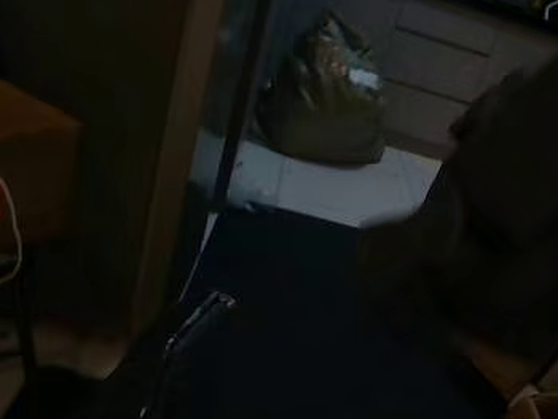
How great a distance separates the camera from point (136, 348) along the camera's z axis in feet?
0.29

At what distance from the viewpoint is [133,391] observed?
82 mm

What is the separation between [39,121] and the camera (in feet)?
3.19

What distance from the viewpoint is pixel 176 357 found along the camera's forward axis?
88 mm

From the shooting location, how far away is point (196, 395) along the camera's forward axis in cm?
8.9

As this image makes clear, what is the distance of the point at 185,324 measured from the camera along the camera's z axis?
0.09 m

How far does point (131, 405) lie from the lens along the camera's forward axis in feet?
0.26

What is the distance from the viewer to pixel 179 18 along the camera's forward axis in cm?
109.0

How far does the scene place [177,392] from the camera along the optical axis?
85 millimetres
